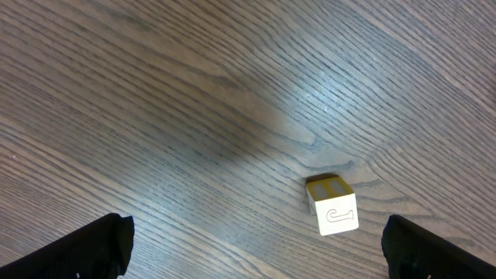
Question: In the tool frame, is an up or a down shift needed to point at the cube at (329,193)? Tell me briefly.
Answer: The gripper should go down.

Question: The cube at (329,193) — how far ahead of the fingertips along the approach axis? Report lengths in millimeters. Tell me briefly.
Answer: Approx. 80mm.

